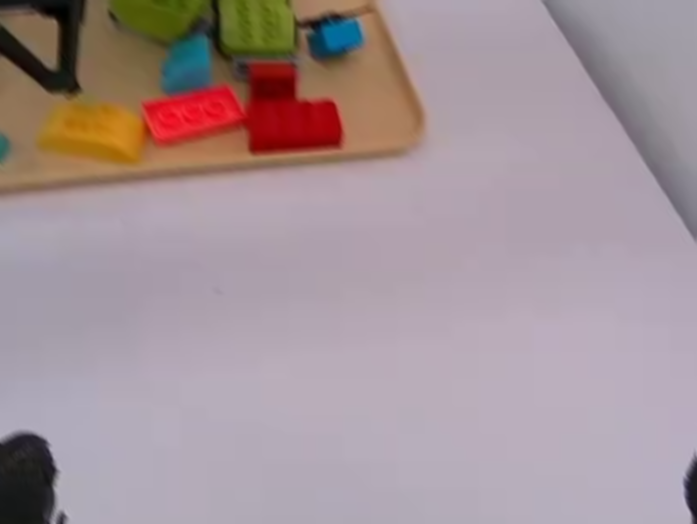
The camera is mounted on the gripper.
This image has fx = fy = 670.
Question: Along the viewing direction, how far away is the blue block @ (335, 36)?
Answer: 19.4 in

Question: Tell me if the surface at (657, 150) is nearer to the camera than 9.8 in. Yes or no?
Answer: no

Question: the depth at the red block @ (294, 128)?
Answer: 17.8 in

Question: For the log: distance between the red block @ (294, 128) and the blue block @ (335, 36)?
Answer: 3.7 in

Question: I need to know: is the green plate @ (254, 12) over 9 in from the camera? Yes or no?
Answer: yes

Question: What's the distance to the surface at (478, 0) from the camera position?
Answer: 23.8 in

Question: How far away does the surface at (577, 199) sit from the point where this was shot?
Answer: 19.3 in

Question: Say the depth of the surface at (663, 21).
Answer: 20.3 in

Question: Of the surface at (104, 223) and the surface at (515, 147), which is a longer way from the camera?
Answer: the surface at (515, 147)

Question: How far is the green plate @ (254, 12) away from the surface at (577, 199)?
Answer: 11.2 in

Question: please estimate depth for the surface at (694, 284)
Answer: 18.3 in

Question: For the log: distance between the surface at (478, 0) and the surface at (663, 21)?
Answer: 6.6 in

